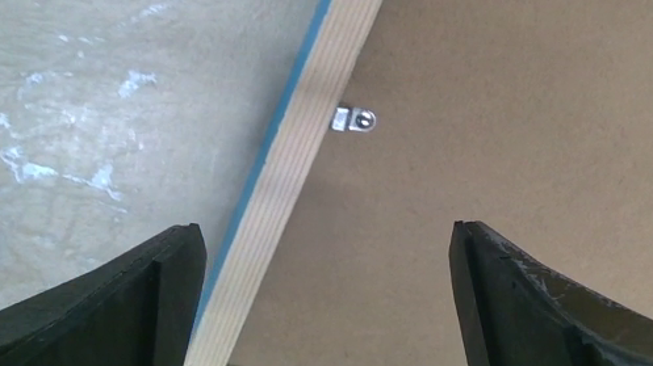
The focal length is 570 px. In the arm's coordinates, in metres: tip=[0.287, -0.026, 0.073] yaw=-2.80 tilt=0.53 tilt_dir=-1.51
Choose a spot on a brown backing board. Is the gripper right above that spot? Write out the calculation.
Brown backing board: at (630, 80)
Where the gripper would land: (309, 156)
Gap right in the picture ≈ 0.122 m
Gap up in the picture ≈ 0.024 m
Picture right, in the arm's axes = (cos(yaw), sin(yaw)) = (cos(-2.80), sin(-2.80)) = (-0.942, -0.335)
Picture up, in the arm's axes = (-sin(yaw), cos(yaw)) = (0.335, -0.942)
Move = gap right × picture right + gap up × picture up = 0.122 × (-0.942, -0.335) + 0.024 × (0.335, -0.942) = (-0.107, -0.063) m
Target = tip + move = (0.287, -0.026) + (-0.107, -0.063) = (0.180, -0.089) m
Length of the move = √((-0.107)² + (-0.063)²) = 0.124 m
Lined up (within 0.02 m)? 0.124 ≥ 0.02, so no
